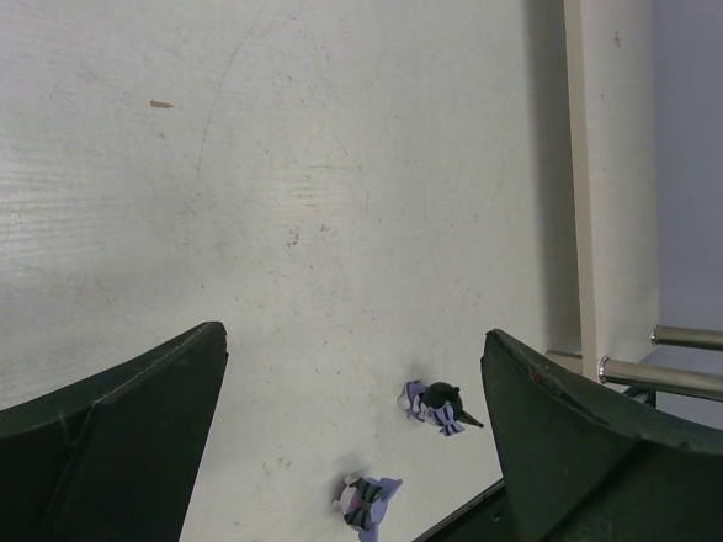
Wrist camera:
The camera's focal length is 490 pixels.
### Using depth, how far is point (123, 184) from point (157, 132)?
about 3.5 cm

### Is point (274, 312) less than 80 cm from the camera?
yes

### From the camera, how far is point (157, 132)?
about 26.7 cm

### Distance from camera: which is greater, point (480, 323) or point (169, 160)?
point (480, 323)

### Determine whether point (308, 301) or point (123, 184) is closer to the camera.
point (123, 184)

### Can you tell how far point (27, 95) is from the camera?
about 22.8 cm

